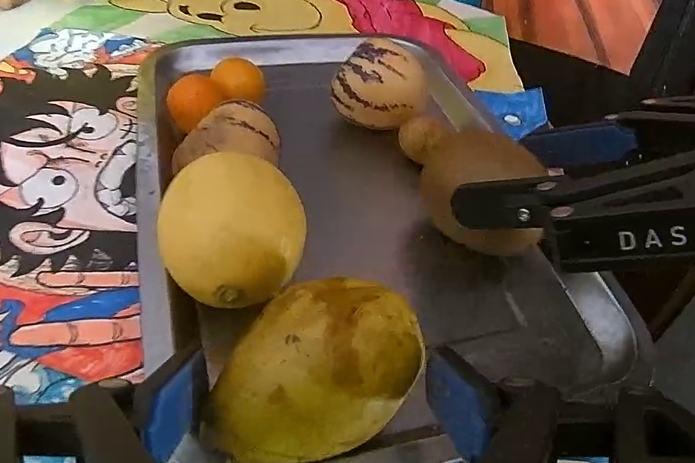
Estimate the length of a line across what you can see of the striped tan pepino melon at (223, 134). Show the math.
True size ~ 4.2 cm
Edges: (182, 138), (277, 129)
Size in pixels = sqrt((277 - 182)**2 + (138 - 129)**2) = 95 px
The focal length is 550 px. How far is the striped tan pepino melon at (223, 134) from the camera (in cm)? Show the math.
Distance from the camera = focal length * true size / size in pixels = 550 * 4.2 / 95 = 24.3 cm
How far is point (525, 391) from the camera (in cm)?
9.7
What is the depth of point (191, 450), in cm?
15.1
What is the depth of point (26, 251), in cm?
21.2
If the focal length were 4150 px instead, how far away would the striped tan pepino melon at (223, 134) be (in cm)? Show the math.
Distance from the camera = focal length * true size / size in pixels = 4150 * 4.2 / 95 = 183.5 cm
